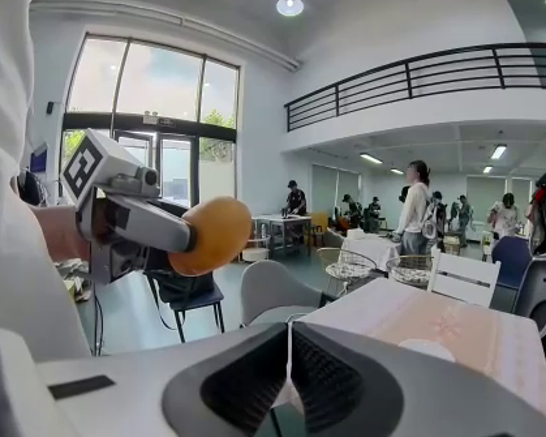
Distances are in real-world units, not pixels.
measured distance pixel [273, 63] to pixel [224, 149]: 2.75 m
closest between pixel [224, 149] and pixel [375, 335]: pixel [375, 335]
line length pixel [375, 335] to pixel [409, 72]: 4.10 m
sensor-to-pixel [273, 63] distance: 4.56 m
